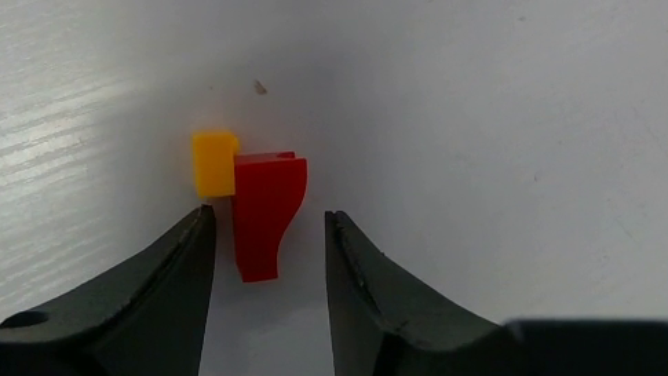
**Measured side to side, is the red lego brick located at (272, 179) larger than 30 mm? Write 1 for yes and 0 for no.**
0

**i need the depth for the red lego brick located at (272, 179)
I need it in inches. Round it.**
approximately 6 in

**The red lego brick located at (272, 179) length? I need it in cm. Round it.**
approximately 3 cm

